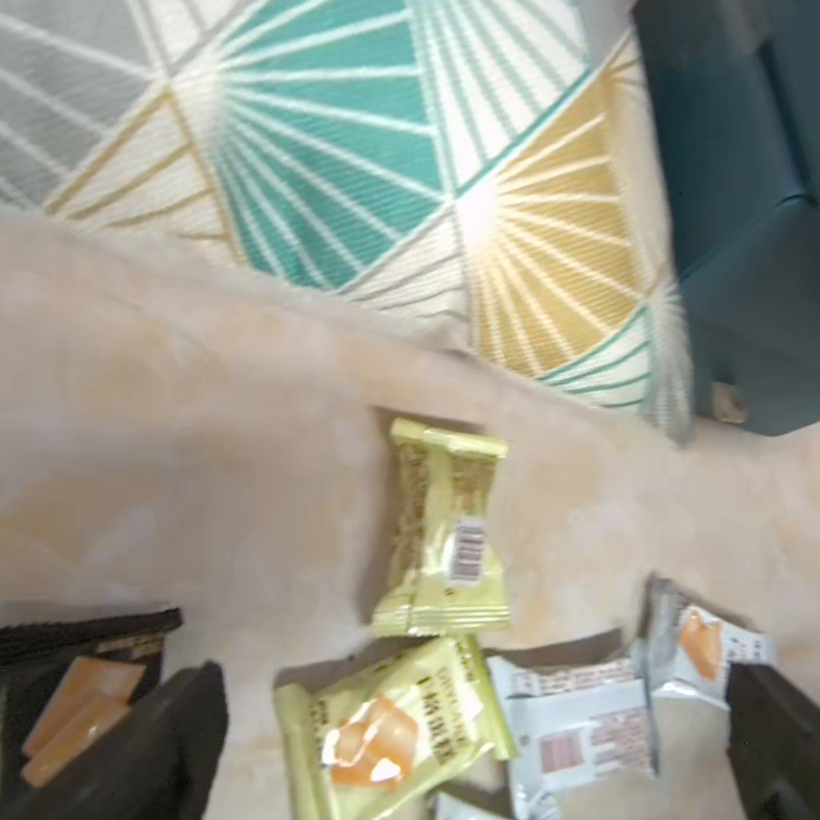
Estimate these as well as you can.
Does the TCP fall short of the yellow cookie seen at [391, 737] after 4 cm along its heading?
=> yes
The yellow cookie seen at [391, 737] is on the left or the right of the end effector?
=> It's left for the yellow cookie seen at [391, 737].
